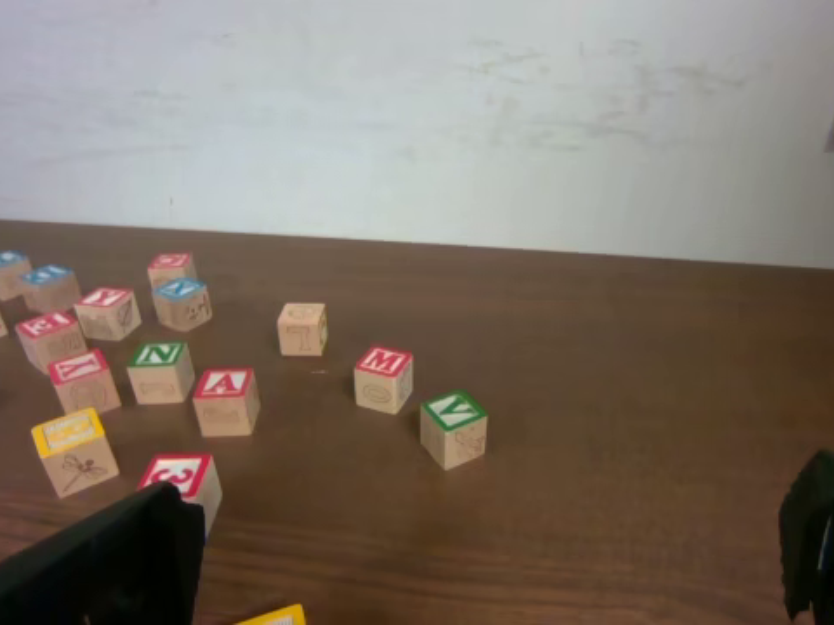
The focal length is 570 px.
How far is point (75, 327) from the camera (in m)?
0.403
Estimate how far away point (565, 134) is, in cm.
57.7
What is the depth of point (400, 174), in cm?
60.5
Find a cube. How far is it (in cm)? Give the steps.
Location: (72, 443)
Edges: (62, 418), (88, 486)
Size in the image = √((88 − 62)² + (486 − 418)²) = 73 px
Real size ≈ 4.1 cm
Depth = focal length × real size ÷ size in the image = 570 × 4.1 ÷ 73 = 32.0 cm
